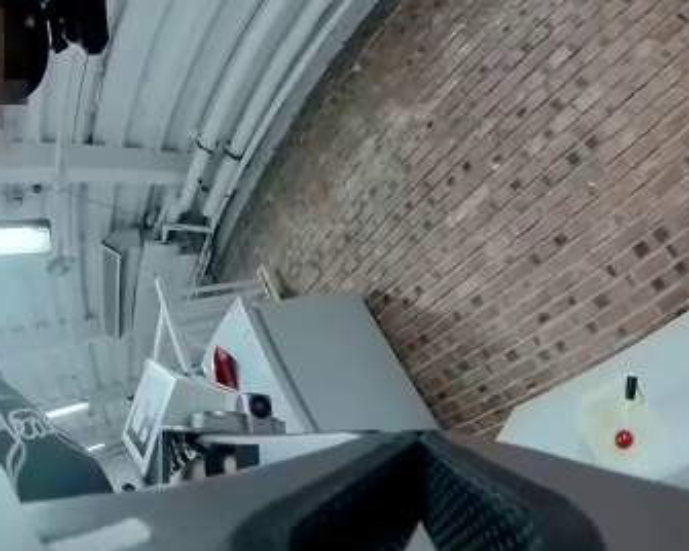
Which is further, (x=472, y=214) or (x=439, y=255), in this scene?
(x=439, y=255)

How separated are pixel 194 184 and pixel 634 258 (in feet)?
6.578

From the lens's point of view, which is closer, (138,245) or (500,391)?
(500,391)

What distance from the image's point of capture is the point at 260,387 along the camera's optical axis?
0.939m

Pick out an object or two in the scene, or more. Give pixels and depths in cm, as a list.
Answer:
- holder (613, 426): 32.6 cm

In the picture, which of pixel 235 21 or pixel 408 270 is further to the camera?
pixel 235 21

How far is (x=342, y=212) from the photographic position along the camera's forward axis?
1453 millimetres

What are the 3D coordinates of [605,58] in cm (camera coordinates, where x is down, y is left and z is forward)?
(-68.7, -75.5, 61.8)

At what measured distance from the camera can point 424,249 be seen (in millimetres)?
1164

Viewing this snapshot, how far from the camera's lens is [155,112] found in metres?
1.616

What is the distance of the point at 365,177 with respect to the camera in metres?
1.338

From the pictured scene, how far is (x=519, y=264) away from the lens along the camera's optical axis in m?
0.907

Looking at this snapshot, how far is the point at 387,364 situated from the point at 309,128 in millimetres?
1240

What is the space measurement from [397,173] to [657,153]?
0.921 metres

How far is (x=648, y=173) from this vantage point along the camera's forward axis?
0.591 metres

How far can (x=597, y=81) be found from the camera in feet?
2.134

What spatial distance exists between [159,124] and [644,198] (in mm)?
2325

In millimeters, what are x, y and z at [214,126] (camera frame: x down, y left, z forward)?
(-718, 657, 1453)
